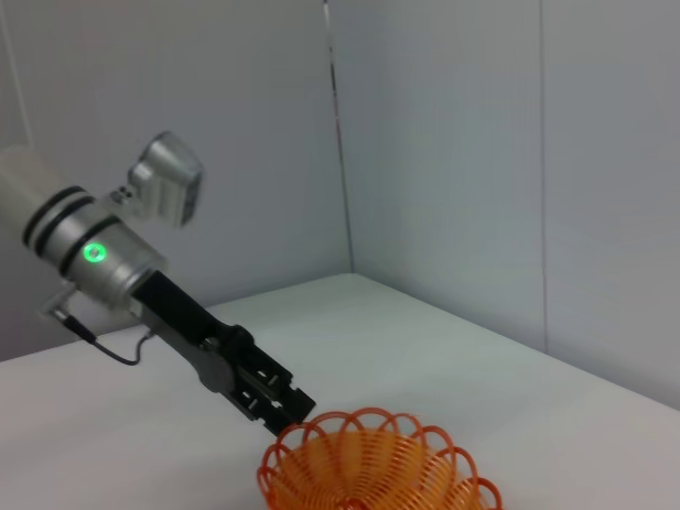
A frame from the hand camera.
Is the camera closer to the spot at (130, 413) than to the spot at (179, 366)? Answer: Yes
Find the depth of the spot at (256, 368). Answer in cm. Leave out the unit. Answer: 42.4
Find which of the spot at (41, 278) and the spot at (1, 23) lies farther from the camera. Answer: spot at (41, 278)
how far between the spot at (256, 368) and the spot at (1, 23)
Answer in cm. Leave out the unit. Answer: 55.3
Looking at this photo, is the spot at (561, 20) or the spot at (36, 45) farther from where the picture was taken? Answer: spot at (36, 45)
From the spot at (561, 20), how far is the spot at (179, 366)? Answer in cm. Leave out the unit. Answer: 50.0
